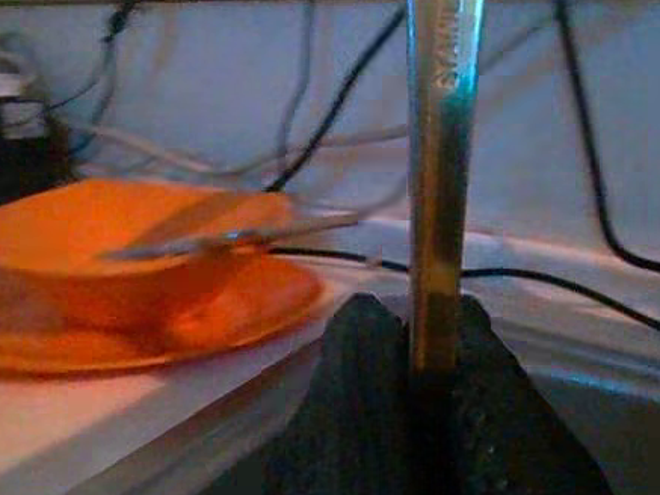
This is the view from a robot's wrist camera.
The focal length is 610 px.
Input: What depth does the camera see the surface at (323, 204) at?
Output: It's roughly 49.4 cm from the lens.
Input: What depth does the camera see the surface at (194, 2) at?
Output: It's roughly 52.3 cm from the lens.
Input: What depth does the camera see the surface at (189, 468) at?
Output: It's roughly 24.6 cm from the lens.
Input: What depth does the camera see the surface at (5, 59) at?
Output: It's roughly 66.2 cm from the lens.
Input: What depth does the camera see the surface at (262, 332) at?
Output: It's roughly 33.5 cm from the lens.
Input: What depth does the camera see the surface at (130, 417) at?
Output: It's roughly 27.8 cm from the lens.
